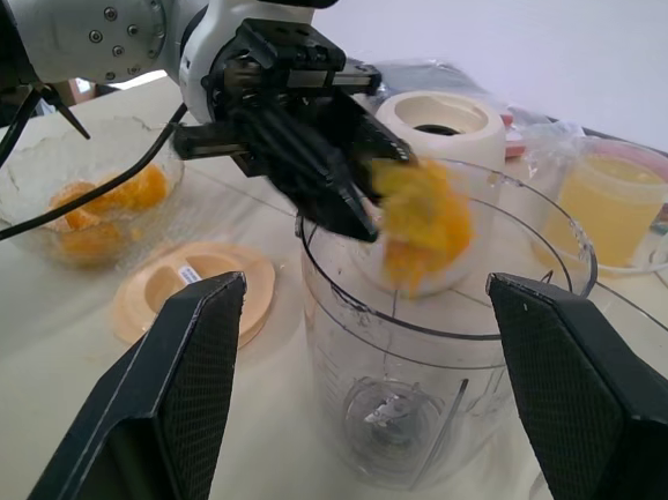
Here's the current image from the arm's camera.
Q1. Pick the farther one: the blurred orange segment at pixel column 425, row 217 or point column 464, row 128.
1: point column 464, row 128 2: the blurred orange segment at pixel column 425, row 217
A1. 1: point column 464, row 128

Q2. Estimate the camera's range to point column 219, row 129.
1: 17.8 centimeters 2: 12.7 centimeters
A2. 1: 17.8 centimeters

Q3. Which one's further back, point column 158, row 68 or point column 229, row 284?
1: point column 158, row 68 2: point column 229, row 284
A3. 1: point column 158, row 68

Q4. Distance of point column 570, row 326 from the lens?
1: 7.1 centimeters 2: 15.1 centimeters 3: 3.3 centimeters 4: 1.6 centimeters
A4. 1: 7.1 centimeters

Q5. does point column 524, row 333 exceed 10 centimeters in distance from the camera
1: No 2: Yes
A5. 1: No

